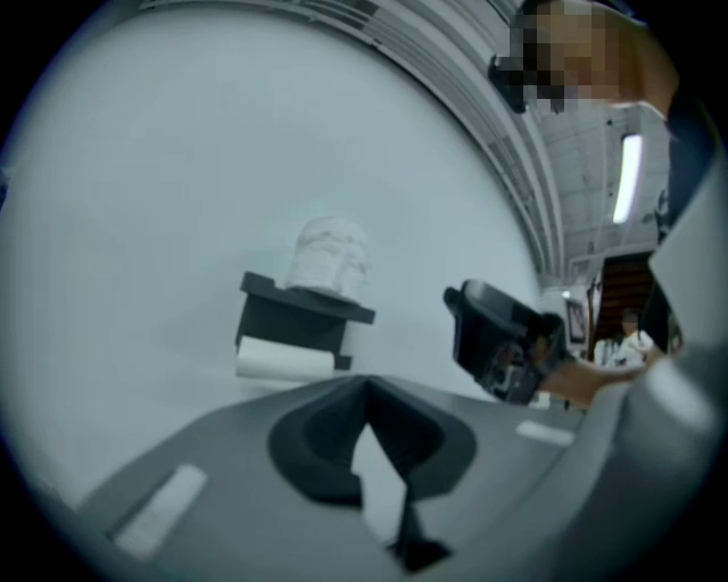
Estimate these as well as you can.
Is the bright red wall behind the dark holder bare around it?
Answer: The surface behind the holder is pale white, not red, and it looks bare around it.
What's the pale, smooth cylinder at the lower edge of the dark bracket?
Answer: It's a roll, probably of paper.
Need to know if the spot at pixel (302, 206) is further from the camera than the spot at pixel (377, 321).
Answer: No.
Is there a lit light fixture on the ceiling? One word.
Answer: Yes
Looking at this photo, is the spot at pixel (512, 313) farther from the camera than the spot at pixel (423, 322)?
Answer: No.
0.09 metres: is the spot at pixel (236, 298) farther than that from the camera?
Answer: Yes.
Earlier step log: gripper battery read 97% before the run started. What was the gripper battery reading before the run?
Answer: 97%
What's the depth to the roll located at (328, 255)?
Answer: About 0.183 metres.
